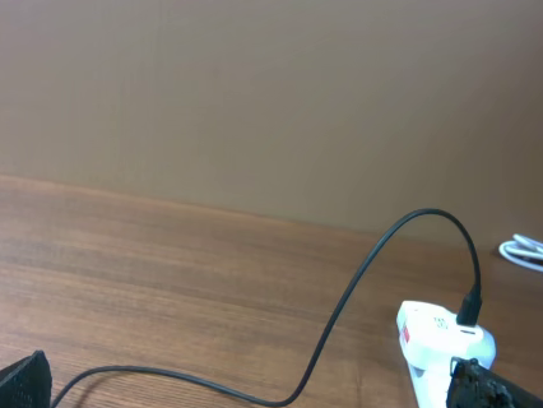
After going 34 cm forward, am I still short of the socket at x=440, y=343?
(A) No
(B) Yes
A
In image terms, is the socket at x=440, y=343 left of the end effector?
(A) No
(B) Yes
A
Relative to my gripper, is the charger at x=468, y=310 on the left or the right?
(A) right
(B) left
A
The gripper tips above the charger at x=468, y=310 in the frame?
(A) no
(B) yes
A
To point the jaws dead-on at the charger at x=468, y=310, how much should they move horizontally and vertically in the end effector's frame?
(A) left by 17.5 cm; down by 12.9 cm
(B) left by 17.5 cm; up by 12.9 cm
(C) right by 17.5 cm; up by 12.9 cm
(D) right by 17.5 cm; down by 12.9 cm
D
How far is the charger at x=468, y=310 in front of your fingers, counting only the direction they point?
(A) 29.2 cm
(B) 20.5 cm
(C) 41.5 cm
B
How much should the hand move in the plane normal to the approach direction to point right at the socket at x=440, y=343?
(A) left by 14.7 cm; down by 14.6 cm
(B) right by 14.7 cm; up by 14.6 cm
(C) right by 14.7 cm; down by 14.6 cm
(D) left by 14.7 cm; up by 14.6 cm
C
